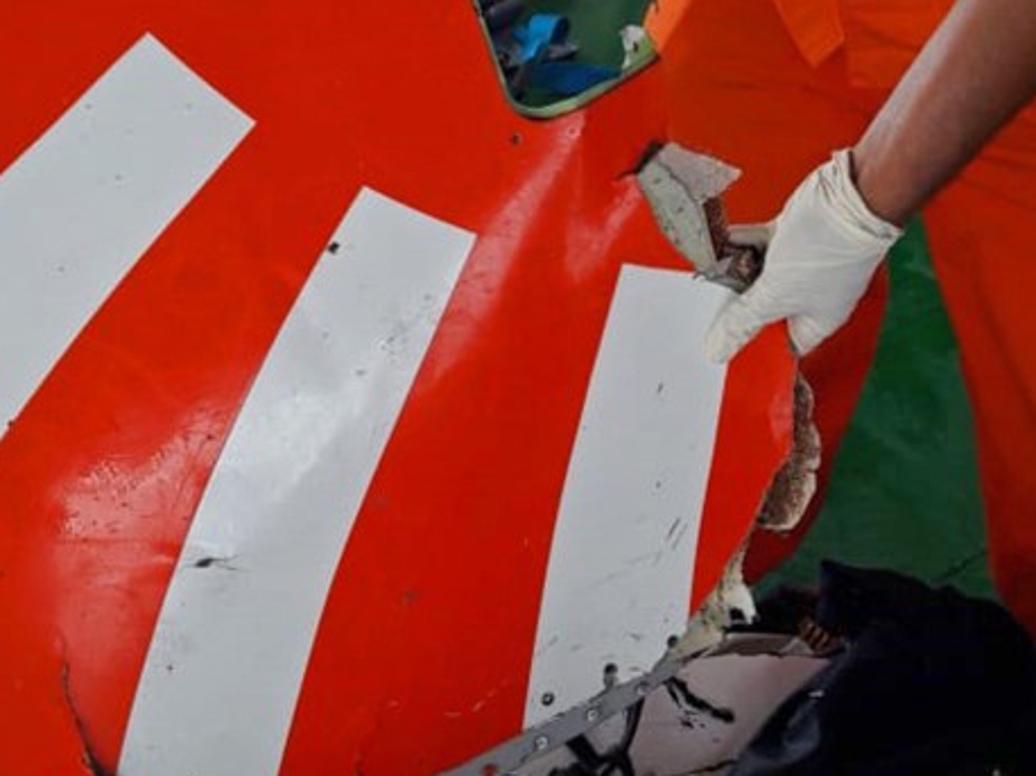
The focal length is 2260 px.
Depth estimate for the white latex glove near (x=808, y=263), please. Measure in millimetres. 1221 millimetres
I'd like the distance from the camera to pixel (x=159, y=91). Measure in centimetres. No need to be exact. 107 centimetres
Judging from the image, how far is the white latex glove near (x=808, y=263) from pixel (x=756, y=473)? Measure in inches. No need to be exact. 5 inches
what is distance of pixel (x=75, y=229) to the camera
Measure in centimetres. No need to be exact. 107 centimetres
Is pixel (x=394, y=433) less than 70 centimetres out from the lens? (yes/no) No
